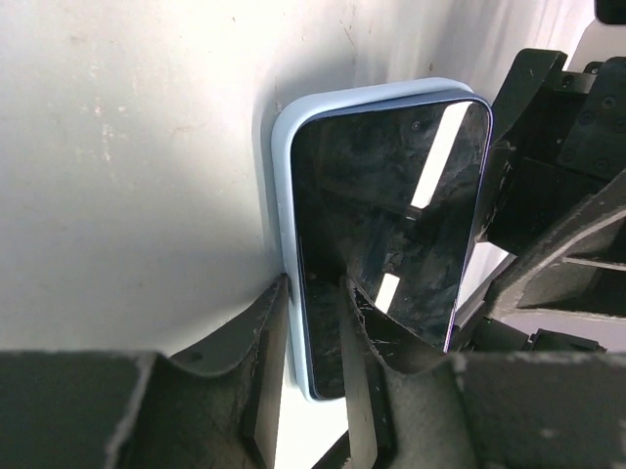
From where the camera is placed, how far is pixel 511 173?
196 mm

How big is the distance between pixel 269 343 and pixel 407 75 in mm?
135

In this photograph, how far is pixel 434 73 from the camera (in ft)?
0.621

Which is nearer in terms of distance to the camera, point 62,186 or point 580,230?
point 62,186

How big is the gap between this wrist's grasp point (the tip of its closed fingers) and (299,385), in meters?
0.057

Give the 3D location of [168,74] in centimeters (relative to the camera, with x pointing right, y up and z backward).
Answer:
(-3.4, 3.8, -8.8)

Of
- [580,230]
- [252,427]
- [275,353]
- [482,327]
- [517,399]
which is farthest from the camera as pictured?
[482,327]

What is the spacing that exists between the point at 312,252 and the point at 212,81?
0.201 feet

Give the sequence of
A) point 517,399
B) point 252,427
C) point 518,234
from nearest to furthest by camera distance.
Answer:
point 517,399 < point 252,427 < point 518,234

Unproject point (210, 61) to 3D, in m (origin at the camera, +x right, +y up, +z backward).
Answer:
(-0.026, 0.044, -0.095)

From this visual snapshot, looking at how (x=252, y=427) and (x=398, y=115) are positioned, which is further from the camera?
(x=398, y=115)

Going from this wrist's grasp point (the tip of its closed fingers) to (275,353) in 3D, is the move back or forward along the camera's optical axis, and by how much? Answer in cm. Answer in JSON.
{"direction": "back", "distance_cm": 4.4}

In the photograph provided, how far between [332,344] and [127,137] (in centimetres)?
10.9

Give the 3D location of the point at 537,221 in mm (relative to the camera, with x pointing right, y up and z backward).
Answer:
(113, 8, -194)

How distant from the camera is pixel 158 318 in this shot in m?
0.110

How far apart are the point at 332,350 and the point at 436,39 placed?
151 millimetres

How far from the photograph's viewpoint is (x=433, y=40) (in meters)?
0.177

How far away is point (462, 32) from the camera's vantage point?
0.198 metres

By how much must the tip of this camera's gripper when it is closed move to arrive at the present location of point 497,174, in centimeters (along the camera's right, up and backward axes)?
(9.2, 4.9, -3.9)

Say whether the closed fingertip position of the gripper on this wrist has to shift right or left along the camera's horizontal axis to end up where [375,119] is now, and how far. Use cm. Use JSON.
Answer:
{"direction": "right", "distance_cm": 1.9}

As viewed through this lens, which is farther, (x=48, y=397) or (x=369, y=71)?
(x=369, y=71)

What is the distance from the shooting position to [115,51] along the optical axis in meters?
0.078

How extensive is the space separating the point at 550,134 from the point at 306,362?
16.4 centimetres

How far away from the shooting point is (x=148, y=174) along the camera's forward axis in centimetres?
9.2

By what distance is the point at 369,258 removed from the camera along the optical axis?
0.140 metres

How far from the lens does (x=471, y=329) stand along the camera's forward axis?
491 millimetres

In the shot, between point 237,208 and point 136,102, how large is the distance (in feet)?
0.142
